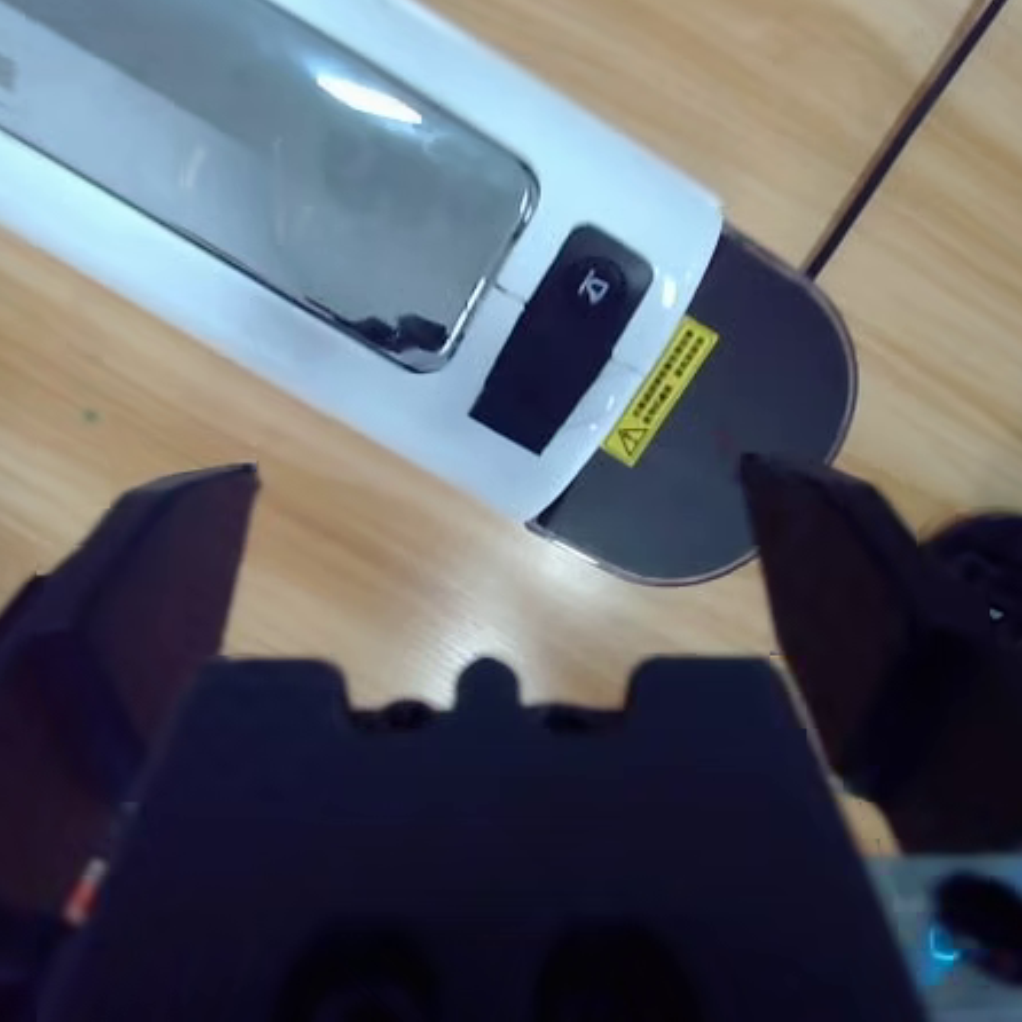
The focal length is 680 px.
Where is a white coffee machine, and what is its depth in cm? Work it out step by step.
Position in the image: (205, 244)
Edge pixels: (215, 346), (416, 5)
Size in the image = √((416 - 215)² + (346 - 5)²) = 396 px
Real size ≈ 9.0 cm
Depth = focal length · real size / size in the image = 680 · 9.0 / 396 = 15.5 cm
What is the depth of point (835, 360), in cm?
19.8
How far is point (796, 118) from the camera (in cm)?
33.5
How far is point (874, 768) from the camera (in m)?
0.08
